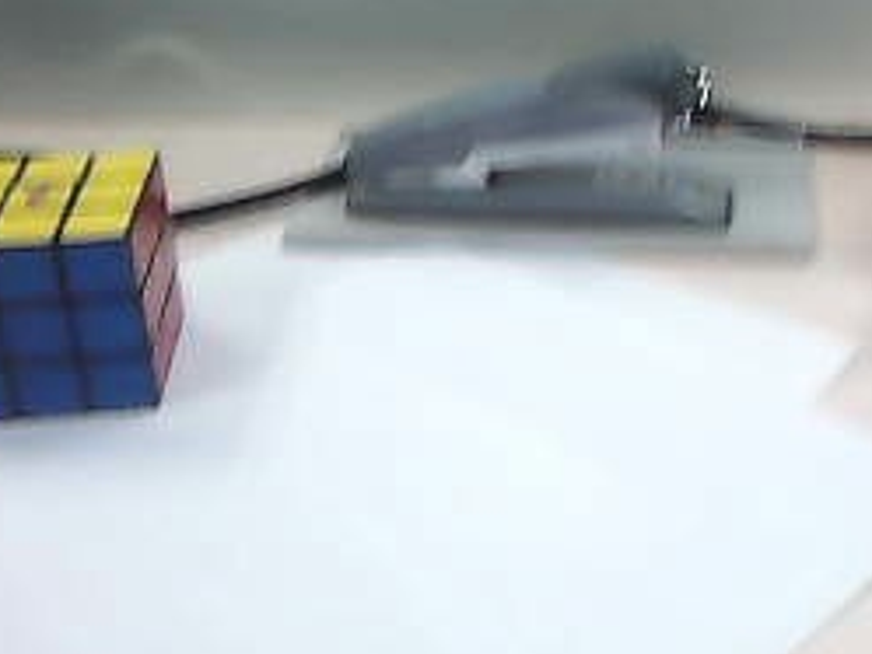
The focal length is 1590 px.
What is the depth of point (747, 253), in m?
0.534
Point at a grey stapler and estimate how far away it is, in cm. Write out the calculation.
Position in the image: (569, 145)
Edge pixels: (355, 139), (667, 139)
Size in pixels = 667 − 355 = 312 px
Physical size ≈ 10.8 cm
Depth = focal length × physical size ÷ size in pixels = 1590 × 10.8 ÷ 312 = 55.0 cm
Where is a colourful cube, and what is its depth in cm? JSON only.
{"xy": [47, 250], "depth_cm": 42.5}
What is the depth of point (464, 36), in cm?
62.7
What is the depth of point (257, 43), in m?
0.633
